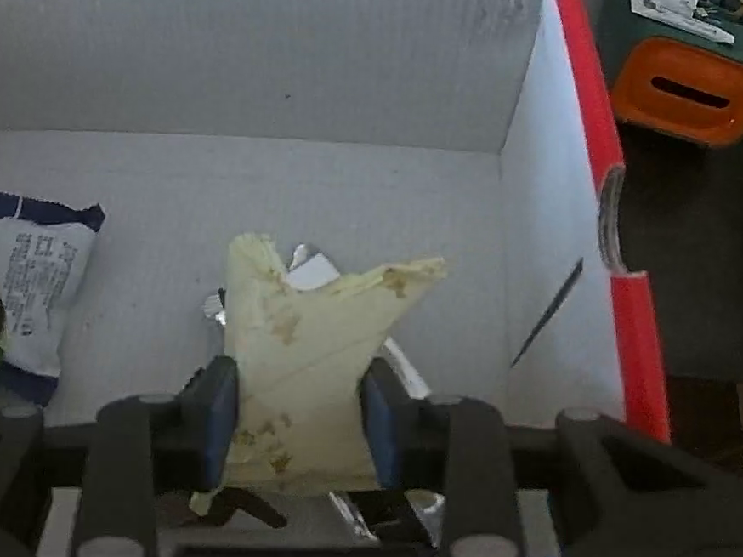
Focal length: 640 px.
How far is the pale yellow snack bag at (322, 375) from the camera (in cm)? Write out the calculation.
Actual span ~ 5.1 cm
Edge pixels: (307, 494), (335, 273)
Span in the image = sqrt((335 - 307)**2 + (494 - 273)**2) = 223 px
Depth = focal length * actual span / span in the image = 640 * 5.1 / 223 = 14.6 cm
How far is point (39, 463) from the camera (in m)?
0.079
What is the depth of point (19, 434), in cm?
7.8
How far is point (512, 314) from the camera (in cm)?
22.7
